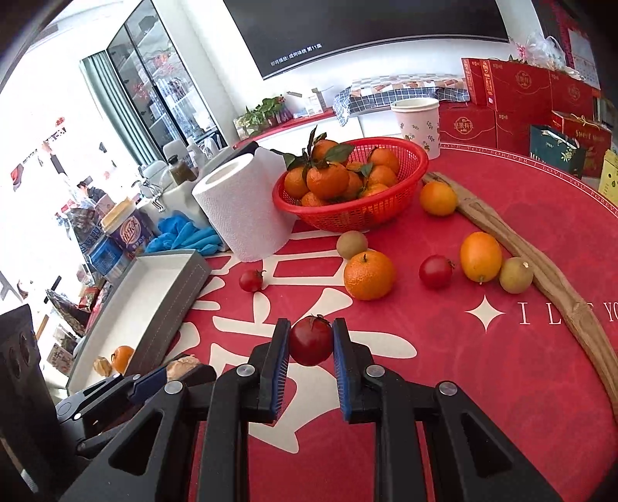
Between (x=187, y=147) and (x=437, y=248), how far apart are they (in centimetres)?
35.8

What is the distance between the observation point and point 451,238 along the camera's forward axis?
0.598 feet

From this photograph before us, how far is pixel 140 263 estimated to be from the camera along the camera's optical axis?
34.7cm

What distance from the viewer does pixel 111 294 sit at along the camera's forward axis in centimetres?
29.7

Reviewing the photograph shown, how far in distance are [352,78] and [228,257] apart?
169.9 cm

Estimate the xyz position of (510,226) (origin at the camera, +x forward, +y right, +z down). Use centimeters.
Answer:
(16.1, 18.4, -3.5)

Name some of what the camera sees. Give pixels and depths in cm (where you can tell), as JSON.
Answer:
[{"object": "long wooden stick", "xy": [549, 278]}, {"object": "paper cup", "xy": [417, 124], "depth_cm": 25.0}, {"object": "paper roll", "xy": [243, 209], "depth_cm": 21.8}, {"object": "red tomato", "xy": [311, 340], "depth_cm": 10.5}]

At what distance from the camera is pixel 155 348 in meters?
0.193

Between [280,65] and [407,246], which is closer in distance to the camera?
[407,246]

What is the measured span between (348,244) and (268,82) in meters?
1.932

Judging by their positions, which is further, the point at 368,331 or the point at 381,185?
the point at 381,185

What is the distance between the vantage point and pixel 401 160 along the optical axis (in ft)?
0.827

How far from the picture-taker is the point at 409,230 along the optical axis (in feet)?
0.681

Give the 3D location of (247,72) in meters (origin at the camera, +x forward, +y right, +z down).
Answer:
(1.411, -0.520, -1.550)

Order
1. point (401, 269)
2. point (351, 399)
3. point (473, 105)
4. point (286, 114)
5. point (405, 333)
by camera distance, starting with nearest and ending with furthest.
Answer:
1. point (351, 399)
2. point (405, 333)
3. point (401, 269)
4. point (473, 105)
5. point (286, 114)

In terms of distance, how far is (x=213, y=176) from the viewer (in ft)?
0.776

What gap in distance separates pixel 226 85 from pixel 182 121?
1.747 feet

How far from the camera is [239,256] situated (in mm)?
262
